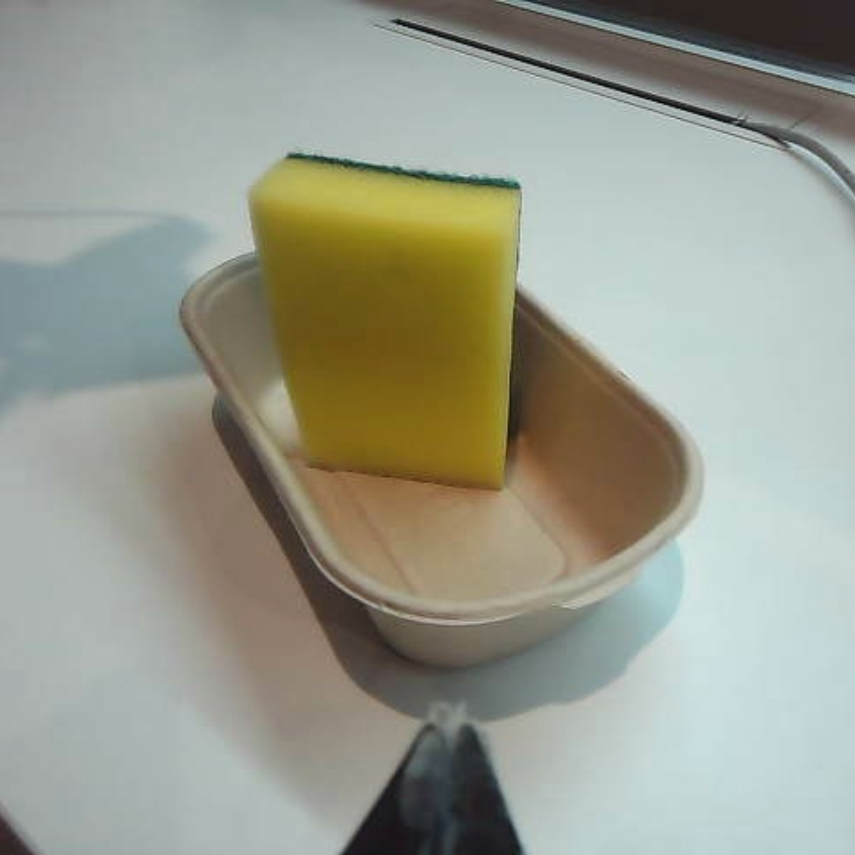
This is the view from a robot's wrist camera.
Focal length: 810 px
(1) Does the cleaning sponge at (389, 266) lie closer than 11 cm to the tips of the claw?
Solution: No.
